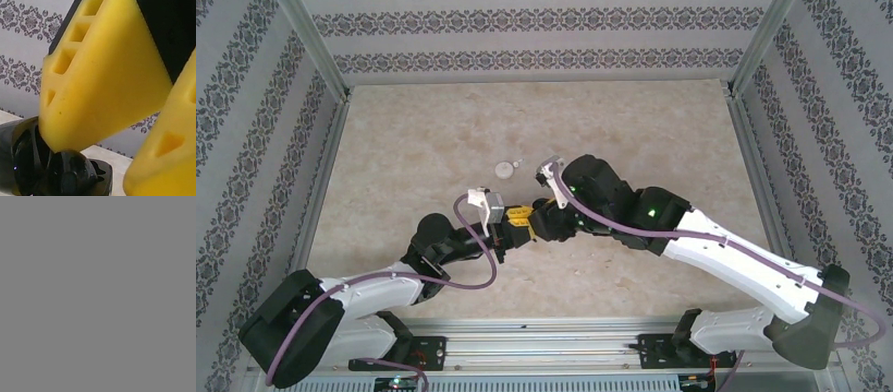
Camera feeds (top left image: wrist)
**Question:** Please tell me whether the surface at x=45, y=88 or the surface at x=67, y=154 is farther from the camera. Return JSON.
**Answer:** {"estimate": "surface at x=45, y=88"}

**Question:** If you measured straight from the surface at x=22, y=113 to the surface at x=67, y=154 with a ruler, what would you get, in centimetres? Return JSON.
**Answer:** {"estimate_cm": 72.1}

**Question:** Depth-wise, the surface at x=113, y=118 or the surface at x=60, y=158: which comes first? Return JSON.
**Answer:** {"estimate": "surface at x=60, y=158"}

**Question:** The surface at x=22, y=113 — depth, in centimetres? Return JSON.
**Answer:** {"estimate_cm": 77.9}

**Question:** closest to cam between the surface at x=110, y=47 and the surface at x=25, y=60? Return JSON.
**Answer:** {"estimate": "surface at x=110, y=47"}

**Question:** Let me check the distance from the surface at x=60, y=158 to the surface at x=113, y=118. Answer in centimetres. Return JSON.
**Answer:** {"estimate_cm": 3.8}

